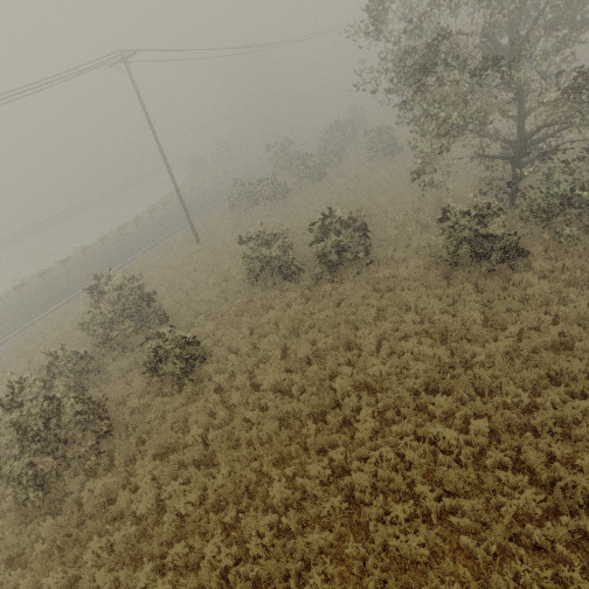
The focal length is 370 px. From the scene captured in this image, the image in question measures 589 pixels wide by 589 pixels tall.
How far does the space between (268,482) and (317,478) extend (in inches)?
49.9

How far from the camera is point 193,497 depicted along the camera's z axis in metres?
9.13

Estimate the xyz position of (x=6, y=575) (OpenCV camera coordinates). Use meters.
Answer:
(-7.03, 6.83, 8.75)

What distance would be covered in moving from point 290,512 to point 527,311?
30.8 ft

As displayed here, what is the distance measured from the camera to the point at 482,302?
41.7 feet

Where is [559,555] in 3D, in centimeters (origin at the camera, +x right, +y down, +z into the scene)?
(458, 454, 691)

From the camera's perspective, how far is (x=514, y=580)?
6791mm

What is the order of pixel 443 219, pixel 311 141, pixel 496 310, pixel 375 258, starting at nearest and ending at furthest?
pixel 496 310
pixel 443 219
pixel 375 258
pixel 311 141

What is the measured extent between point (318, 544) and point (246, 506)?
2017 mm

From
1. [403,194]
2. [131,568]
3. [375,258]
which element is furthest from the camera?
[403,194]

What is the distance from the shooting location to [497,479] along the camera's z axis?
8213 millimetres

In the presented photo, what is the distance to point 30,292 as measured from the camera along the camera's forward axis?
27.5 m

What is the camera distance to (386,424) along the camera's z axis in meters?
10.1

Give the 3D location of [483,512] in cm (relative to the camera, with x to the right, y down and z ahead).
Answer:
(363, 422, 760)

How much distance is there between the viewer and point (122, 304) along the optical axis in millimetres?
15611

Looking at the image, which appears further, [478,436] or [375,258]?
[375,258]

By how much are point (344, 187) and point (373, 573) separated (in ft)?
79.9

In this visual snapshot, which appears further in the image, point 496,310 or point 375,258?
point 375,258

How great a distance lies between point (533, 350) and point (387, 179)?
18.1 metres

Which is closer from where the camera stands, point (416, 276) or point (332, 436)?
point (332, 436)

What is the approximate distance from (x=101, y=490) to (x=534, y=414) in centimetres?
1122

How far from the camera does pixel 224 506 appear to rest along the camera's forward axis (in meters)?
9.23
